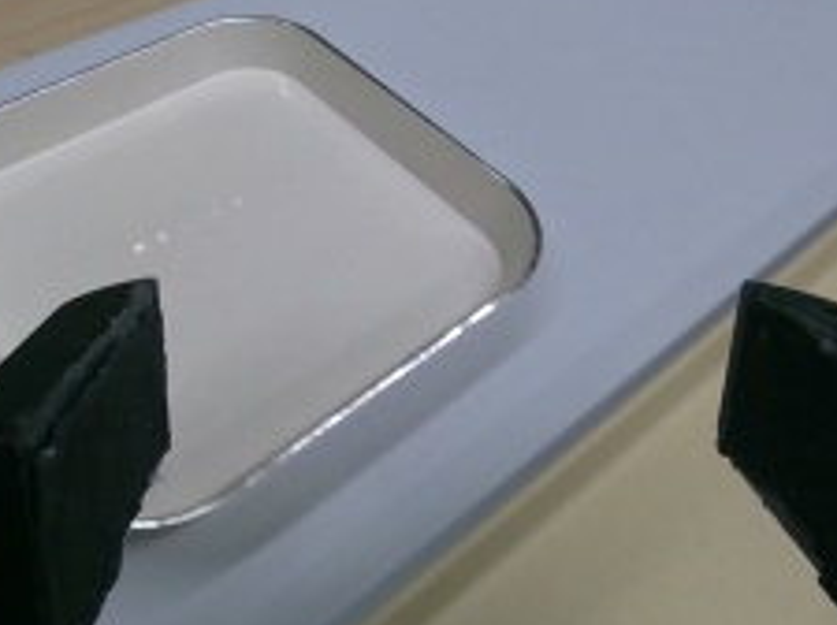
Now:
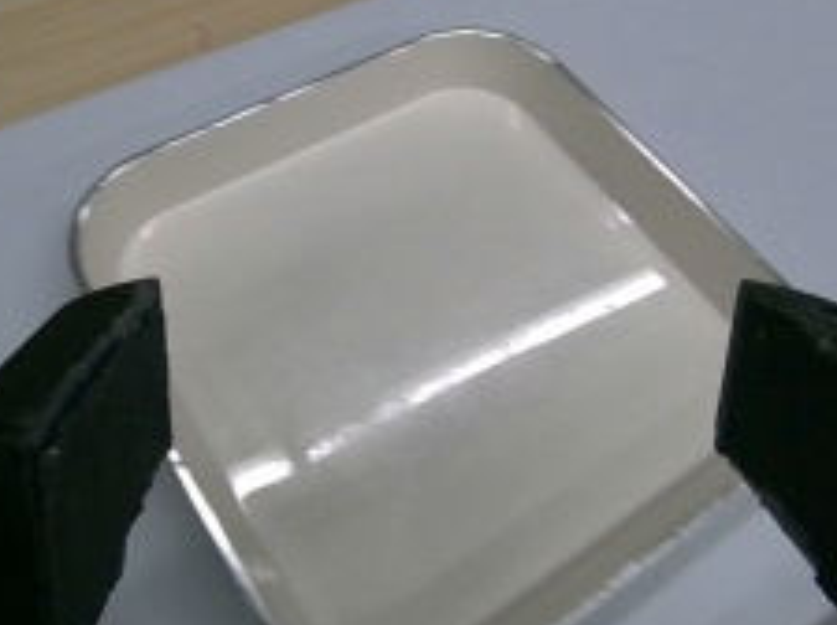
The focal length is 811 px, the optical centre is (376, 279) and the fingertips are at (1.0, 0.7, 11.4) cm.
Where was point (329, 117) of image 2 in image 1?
[119, 96]
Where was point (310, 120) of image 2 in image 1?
[101, 100]
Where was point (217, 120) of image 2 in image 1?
[10, 101]
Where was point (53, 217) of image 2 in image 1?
out of view
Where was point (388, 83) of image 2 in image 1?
[173, 64]
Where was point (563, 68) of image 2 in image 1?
[321, 39]
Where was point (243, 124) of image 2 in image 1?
[36, 103]
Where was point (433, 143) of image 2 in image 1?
[217, 112]
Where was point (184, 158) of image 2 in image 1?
out of view
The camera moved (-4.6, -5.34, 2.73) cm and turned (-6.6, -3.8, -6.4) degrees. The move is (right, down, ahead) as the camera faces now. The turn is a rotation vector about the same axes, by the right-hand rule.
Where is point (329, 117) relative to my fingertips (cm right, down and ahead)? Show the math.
In image 1: (119, 96)
Lens distortion: small
Without the rotation = (119, 96) rotated by (6.6, 3.8, 6.4) degrees = (197, -26)
Parallax in y = -26 - 117 = -143 px
Pixels from centre = -26 - 279 = -305 px
Depth = (focal length · move down - pixels from centre · move ahead) / parallax = (811 · (-5.34) - (-305) · 2.73) / (-143) = (-4330.74 - (-832.65)) / (-143) = -3498.09 / (-143) = 24.5 cm
Right of the camera = (x - centre x) · depth / focal length = (329 - 376) · 24.5 / 811 = -1.4 cm
Down from the camera = (y - centre y) · depth / focal length = (117 - 279) · 24.5 / 811 = -4.9 cm
From the fingertips = (right, down, depth) - fingertips = (-1.4, -4.9, 24.5) - (1.0, 0.7, 11.4) = (-2.4, -5.6, 13.1) cm
Would closing now pinch that exact spot? no
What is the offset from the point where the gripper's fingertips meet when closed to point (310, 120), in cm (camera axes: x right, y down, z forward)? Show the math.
In image 1: (101, 100)
Lens distortion: small
Without the rotation = (101, 100) rotated by (6.6, 3.8, 6.4) degrees = (178, -24)
Parallax in y = -24 - 120 = -144 px
Pixels from centre = -24 - 279 = -303 px
Depth = (focal length · move down - pixels from centre · move ahead) / parallax = (811 · (-5.34) - (-303) · 2.73) / (-144) = (-4330.74 - (-827.19)) / (-144) = -3503.55 / (-144) = 24.3 cm
Right of the camera = (x - centre x) · depth / focal length = (310 - 376) · 24.3 / 811 = -2.0 cm
Down from the camera = (y - centre y) · depth / focal length = (120 - 279) · 24.3 / 811 = -4.8 cm
From the fingertips = (right, down, depth) - fingertips = (-2.0, -4.8, 24.3) - (1.0, 0.7, 11.4) = (-3.0, -5.5, 12.9) cm
Would closing now pinch that exact spot? no
